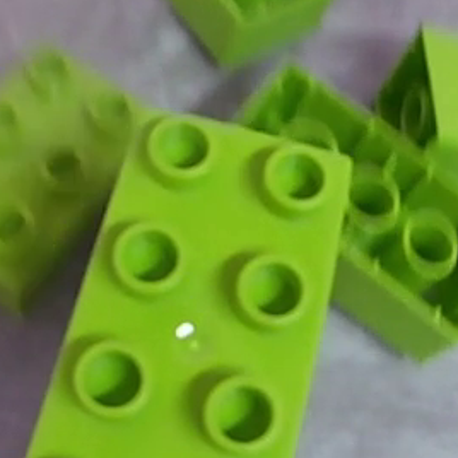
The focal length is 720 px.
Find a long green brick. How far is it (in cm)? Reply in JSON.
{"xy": [188, 346], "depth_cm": 8.6}
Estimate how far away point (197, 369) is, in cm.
8.5
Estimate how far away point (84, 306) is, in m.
0.089
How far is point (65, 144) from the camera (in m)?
0.140
